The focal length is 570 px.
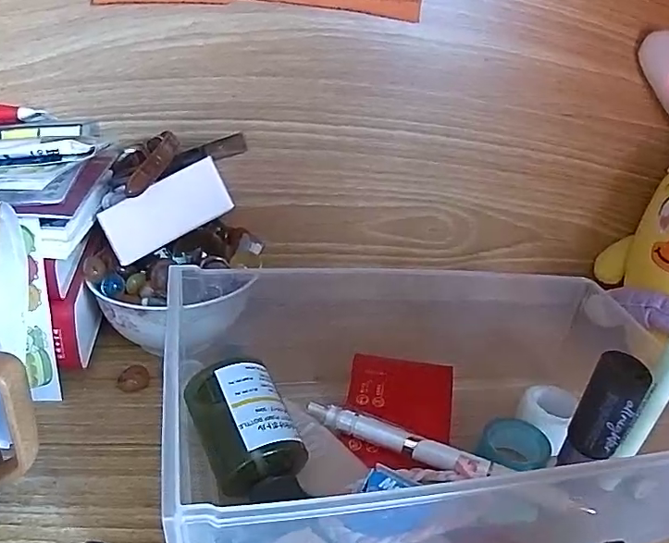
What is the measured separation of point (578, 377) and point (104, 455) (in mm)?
292

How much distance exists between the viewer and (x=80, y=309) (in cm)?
30.3

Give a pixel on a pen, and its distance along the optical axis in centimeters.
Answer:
(403, 438), 25.4 centimeters

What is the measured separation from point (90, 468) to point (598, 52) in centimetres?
43.6

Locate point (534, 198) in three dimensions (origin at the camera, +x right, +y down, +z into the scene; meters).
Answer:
(0.155, -0.062, 0.428)

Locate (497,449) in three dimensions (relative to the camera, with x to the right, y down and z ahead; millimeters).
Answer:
(79, 84, 256)

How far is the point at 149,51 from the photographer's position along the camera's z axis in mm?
338

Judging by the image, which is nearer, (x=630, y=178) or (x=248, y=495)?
(x=248, y=495)

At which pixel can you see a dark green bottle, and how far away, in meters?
(251,428), 0.224 meters

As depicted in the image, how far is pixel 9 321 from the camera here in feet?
0.823

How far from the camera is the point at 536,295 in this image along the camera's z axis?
33.9cm

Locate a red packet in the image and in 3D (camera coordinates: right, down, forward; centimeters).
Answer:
(399,393), at (3.4, 6.3, 29.0)

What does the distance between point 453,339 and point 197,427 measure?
0.168 m

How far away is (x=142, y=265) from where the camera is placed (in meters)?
0.319

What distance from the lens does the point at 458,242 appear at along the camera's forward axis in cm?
43.4

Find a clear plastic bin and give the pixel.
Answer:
(619,510)

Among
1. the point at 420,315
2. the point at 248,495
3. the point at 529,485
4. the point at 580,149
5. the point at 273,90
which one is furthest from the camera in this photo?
the point at 580,149

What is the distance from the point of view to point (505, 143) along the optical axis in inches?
15.95

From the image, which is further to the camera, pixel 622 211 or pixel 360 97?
pixel 622 211

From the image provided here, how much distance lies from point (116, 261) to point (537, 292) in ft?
0.831

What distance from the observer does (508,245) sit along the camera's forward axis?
17.40 inches
